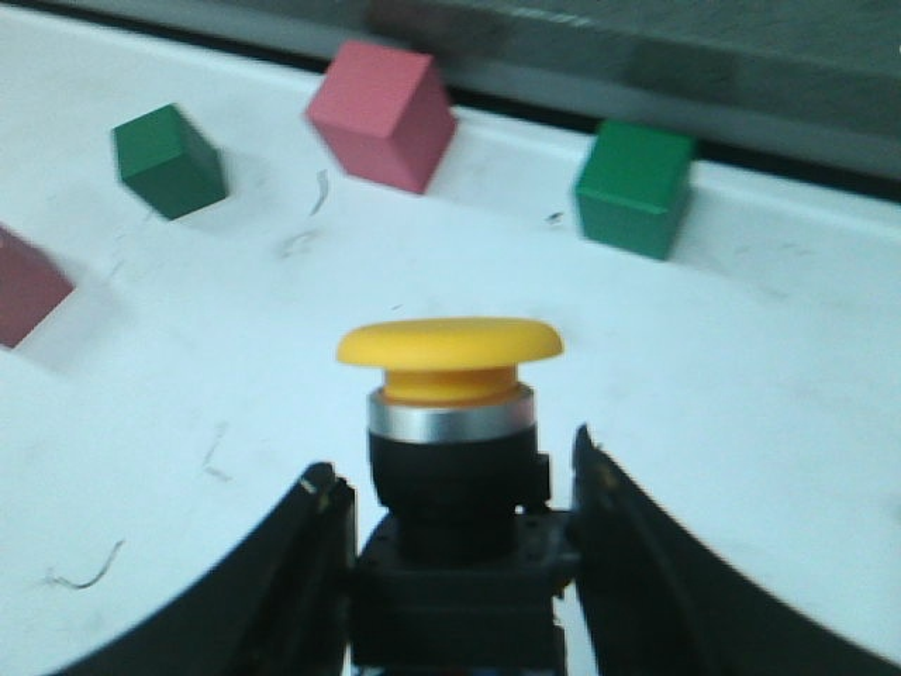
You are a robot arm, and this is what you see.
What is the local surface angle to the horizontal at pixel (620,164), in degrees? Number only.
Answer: 1
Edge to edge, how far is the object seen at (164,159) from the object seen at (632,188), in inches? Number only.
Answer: 9.2
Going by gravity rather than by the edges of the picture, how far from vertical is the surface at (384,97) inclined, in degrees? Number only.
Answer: 90
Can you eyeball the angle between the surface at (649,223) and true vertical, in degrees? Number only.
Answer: 1
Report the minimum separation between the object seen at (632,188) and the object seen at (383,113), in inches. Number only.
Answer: 3.9
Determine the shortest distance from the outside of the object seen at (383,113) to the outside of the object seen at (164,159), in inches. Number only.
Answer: 3.2
